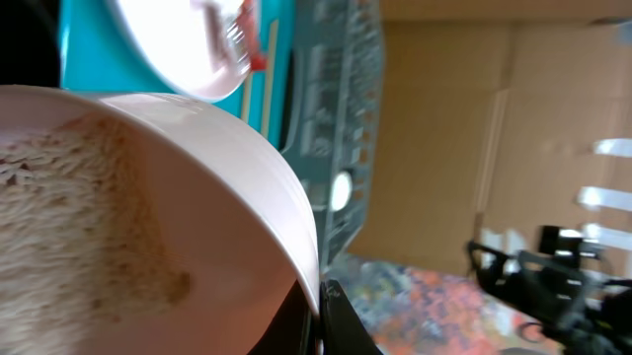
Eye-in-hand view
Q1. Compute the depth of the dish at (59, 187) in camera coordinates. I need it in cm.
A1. About 11.3 centimetres

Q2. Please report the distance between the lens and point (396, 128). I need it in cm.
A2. About 102.7 centimetres

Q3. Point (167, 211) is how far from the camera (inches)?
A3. About 5.2 inches

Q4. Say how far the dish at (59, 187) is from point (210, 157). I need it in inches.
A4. About 3.2 inches

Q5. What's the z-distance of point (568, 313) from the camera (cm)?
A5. About 35.3 centimetres

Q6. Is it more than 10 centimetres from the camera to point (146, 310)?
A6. Yep

